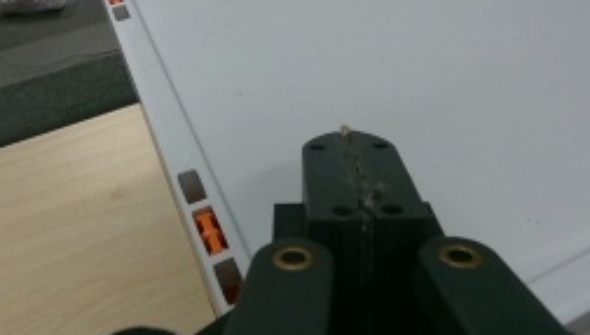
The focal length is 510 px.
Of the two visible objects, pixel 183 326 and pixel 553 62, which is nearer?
pixel 553 62

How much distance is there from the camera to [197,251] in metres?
0.107

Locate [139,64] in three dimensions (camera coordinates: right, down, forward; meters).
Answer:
(-0.046, -0.031, 0.150)

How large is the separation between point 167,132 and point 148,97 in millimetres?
16

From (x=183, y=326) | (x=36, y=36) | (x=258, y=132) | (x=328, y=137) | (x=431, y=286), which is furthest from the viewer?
(x=36, y=36)

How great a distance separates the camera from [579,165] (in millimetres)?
118

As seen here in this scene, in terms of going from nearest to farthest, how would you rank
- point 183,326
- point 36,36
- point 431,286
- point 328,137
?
point 431,286 → point 328,137 → point 183,326 → point 36,36

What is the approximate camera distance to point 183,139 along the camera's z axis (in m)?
0.128

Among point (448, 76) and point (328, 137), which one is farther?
point (448, 76)

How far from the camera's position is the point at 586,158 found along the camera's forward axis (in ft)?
0.391

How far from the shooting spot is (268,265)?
0.070 meters

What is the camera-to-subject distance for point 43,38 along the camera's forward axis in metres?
1.647

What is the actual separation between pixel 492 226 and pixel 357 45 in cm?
7.2

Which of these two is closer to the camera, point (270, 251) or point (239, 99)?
point (270, 251)

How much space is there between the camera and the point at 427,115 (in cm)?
13.2

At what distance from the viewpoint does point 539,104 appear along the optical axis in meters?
0.133

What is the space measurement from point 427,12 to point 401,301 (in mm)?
116

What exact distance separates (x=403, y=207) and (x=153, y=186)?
0.291 m

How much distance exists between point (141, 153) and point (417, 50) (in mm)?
263

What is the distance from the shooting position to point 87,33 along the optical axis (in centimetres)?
165.6

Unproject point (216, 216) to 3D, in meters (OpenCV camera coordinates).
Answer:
(-0.017, 0.011, 0.111)

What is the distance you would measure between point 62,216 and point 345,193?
0.298 metres

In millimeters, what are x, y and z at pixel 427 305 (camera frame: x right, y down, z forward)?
(18, 18, 68)
